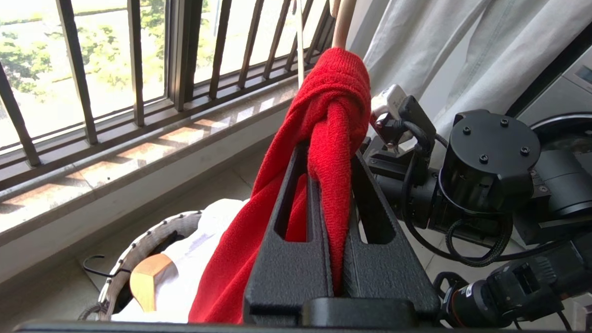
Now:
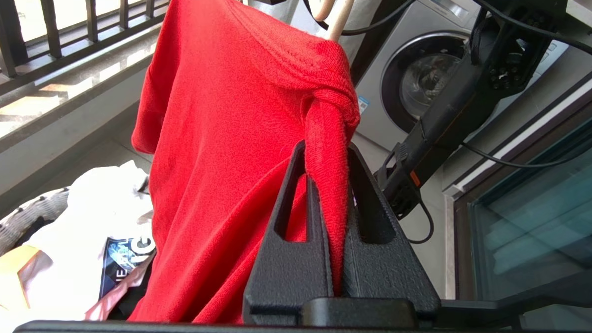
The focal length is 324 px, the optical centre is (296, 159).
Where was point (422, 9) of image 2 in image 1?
[570, 88]
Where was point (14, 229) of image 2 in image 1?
[156, 237]
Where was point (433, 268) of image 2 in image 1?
out of view
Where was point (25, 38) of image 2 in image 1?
[195, 81]
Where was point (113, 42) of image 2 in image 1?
[255, 89]
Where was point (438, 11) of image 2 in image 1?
[591, 91]
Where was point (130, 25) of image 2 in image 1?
[270, 76]
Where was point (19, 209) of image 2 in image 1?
[164, 221]
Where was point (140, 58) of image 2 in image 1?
[271, 105]
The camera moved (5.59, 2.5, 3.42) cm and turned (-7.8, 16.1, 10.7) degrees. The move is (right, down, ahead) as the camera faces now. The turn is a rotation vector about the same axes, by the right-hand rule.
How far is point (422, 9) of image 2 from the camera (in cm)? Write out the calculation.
In image 1: (570, 88)
Lens distortion: small
Without the rotation = (570, 88) rotated by (7.8, -16.1, -10.7) degrees = (431, 19)
Parallax in y = 19 - 9 = 10 px
Pixels from centre = 19 - 159 = -140 px
Depth = (focal length · move down - pixels from centre · move ahead) / parallax = (324 · 2.5 - (-140) · 3.42) / 10 = (810 - (-478.8)) / 10 = 1288.8 / 10 = 128.9 cm
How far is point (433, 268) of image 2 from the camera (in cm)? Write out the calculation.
In image 1: out of view, so can't triangulate
Estimated depth ≈ 142.0 cm
